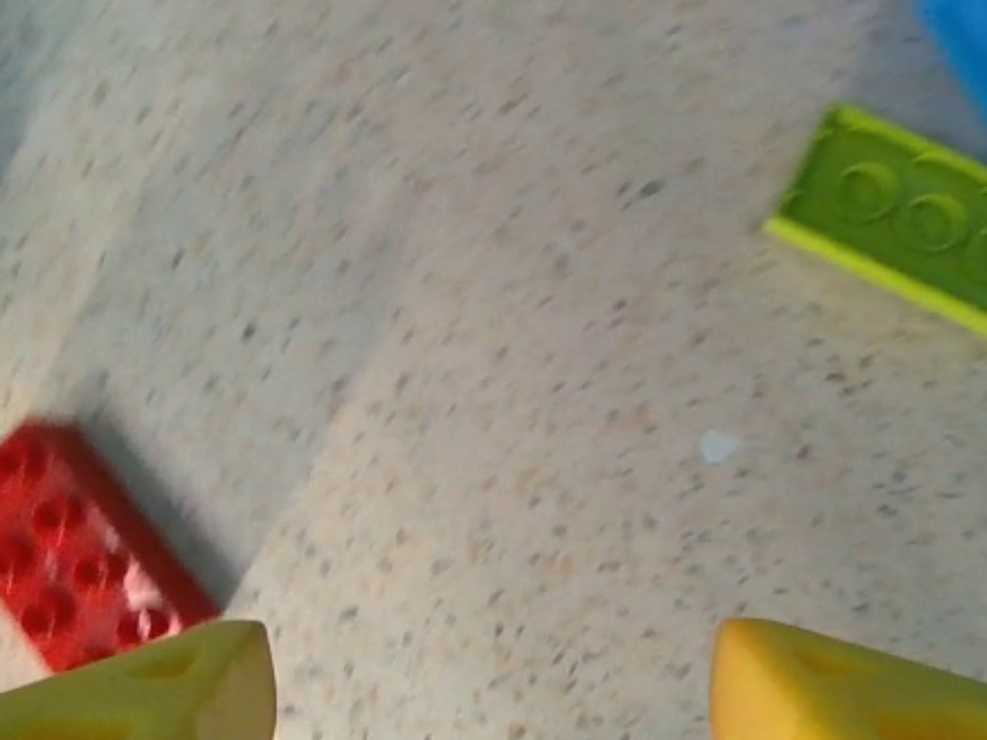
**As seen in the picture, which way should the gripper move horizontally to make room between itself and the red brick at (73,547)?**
Right

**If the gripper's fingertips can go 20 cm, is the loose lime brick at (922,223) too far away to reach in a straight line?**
No

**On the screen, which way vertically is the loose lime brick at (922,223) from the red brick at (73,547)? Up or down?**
Up

